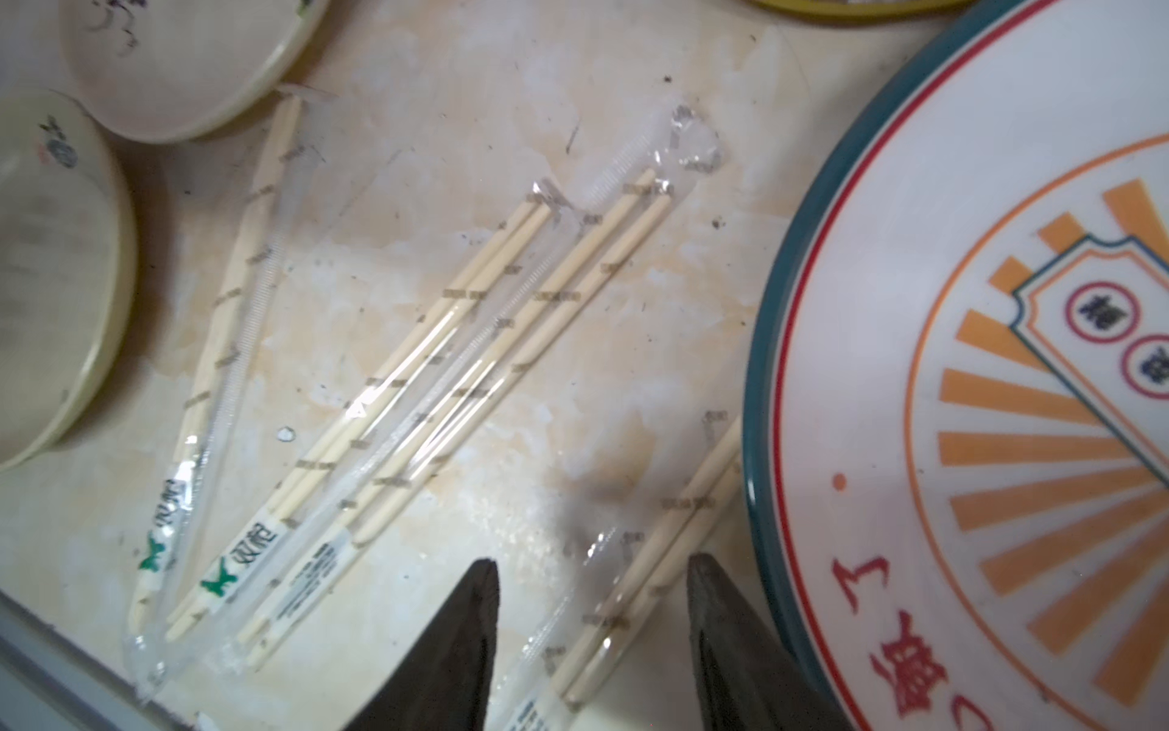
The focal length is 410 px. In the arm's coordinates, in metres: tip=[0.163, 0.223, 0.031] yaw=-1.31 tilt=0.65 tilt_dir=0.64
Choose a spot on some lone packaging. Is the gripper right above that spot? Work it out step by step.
Lone packaging: at (564, 625)
Spot straight below the gripper: (612, 560)
Gap right in the image ~ -0.014 m
Gap up in the image ~ -0.018 m
Image right, in the arm's axes = (cos(yaw), sin(yaw)) = (cos(-1.31), sin(-1.31)) = (0.258, -0.966)
Image up, in the arm's axes = (-sin(yaw), cos(yaw)) = (0.966, 0.258)
Move = gap right * image right + gap up * image up = -0.014 * (0.258, -0.966) + (-0.018) * (0.966, 0.258) = (-0.021, 0.009) m
Goal = tip + move = (0.163, 0.223) + (-0.021, 0.009) = (0.142, 0.232) m
Length of the move = sqrt((-0.021)**2 + 0.009**2) = 0.023 m
Lined up (within 0.02 m)? 0.023 >= 0.02, so no
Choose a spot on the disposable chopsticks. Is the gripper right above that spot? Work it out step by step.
Disposable chopsticks: at (665, 537)
Spot straight below the gripper: (612, 560)
Gap right in the image ~ 0.015 m
Gap up in the image ~ 0.007 m
Image right, in the arm's axes = (cos(yaw), sin(yaw)) = (cos(-1.31), sin(-1.31)) = (0.258, -0.966)
Image up, in the arm's axes = (-sin(yaw), cos(yaw)) = (0.966, 0.258)
Move = gap right * image right + gap up * image up = 0.015 * (0.258, -0.966) + 0.007 * (0.966, 0.258) = (0.011, -0.013) m
Goal = tip + move = (0.163, 0.223) + (0.011, -0.013) = (0.174, 0.210) m
Length of the move = sqrt(0.011**2 + (-0.013)**2) = 0.017 m
Lined up (within 0.02 m)? 0.017 < 0.02, so yes
